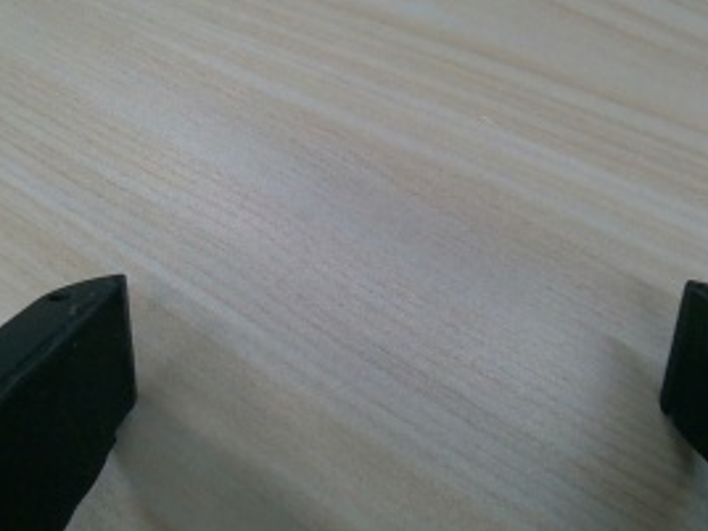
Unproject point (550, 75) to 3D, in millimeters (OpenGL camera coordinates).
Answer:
(46, 44, -134)

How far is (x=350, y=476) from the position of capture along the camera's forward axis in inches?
3.70

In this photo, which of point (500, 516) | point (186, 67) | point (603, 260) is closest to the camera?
point (500, 516)

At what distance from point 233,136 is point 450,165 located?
4.7cm

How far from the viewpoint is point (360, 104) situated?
0.129 m

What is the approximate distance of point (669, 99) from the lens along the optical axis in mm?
131

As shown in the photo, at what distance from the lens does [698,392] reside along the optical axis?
0.255 feet

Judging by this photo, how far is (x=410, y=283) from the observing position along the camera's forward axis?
109 mm

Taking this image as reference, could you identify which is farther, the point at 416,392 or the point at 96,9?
the point at 96,9

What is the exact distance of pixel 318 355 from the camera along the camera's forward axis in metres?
0.103

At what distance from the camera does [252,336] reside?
104 millimetres

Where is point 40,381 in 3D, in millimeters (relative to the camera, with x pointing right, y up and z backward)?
(-34, -13, -62)

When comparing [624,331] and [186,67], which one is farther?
[186,67]

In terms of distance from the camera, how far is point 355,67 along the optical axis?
0.134 metres

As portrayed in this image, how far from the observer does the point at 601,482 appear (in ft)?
0.309

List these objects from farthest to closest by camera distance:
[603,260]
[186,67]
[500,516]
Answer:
[186,67], [603,260], [500,516]

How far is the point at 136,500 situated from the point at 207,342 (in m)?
0.028

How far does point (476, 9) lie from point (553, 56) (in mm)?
23

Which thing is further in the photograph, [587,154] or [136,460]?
[587,154]

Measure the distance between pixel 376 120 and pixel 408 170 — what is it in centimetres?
1.5

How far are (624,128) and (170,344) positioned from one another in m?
0.106

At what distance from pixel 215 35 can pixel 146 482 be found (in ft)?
0.334

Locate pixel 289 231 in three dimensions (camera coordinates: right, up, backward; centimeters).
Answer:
(-1.3, 0.7, -11.4)
